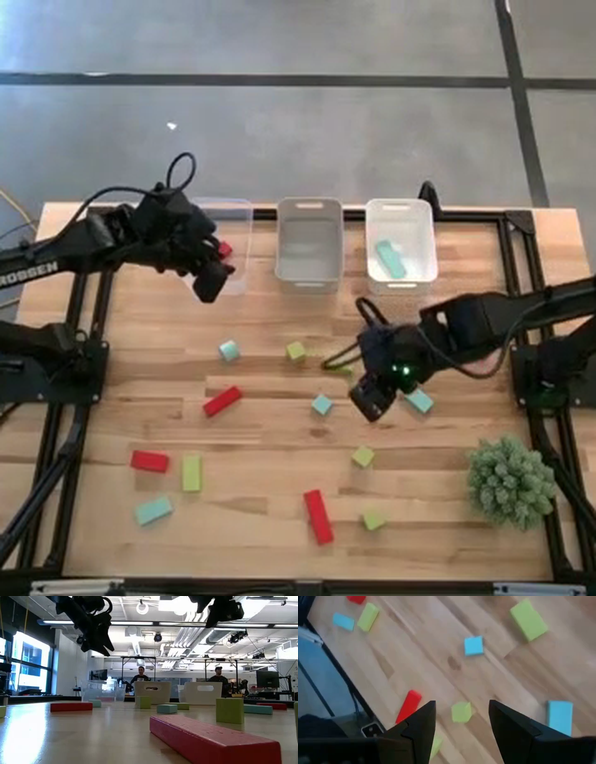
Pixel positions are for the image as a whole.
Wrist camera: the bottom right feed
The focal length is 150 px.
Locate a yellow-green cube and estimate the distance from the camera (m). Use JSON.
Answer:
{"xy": [460, 712], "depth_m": 0.271}

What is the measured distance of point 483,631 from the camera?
0.902ft

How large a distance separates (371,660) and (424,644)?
6.29 inches

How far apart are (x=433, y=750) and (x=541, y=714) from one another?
0.211 metres

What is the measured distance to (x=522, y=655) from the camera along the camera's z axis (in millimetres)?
255

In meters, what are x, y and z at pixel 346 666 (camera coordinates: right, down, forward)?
(-0.290, -0.039, 0.419)

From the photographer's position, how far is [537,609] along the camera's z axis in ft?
0.790

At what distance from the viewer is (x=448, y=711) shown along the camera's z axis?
0.315 metres

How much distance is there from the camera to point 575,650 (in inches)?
8.97

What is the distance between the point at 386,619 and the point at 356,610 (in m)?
0.103

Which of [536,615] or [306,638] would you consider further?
[306,638]

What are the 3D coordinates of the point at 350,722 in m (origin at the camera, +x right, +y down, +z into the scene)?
(-0.242, 0.103, 0.365)

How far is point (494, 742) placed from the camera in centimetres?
28.6

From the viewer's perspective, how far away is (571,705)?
0.225 meters

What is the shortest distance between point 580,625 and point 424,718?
0.895 feet

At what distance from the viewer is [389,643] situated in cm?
35.6

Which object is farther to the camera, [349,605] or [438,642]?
[349,605]

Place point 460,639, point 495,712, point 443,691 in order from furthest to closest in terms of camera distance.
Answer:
point 443,691, point 460,639, point 495,712

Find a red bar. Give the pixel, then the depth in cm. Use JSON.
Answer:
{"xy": [408, 706], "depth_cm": 33.2}
